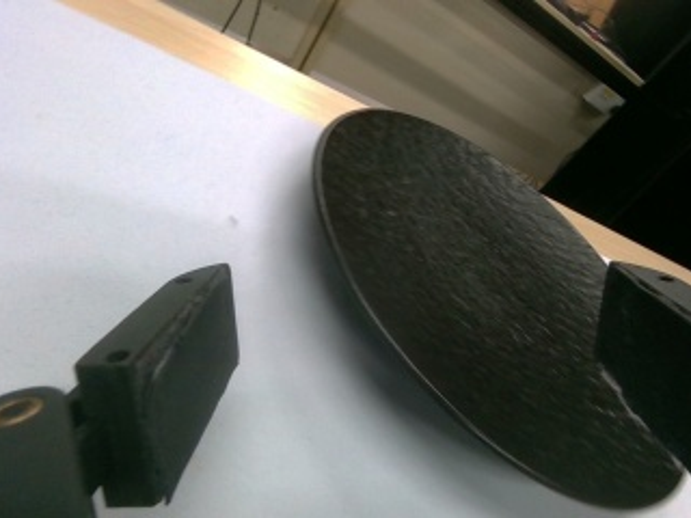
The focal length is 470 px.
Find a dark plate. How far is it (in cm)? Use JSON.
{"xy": [473, 270], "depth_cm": 22.5}
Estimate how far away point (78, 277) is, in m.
0.123
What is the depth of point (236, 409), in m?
0.125
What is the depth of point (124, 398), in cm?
6.0
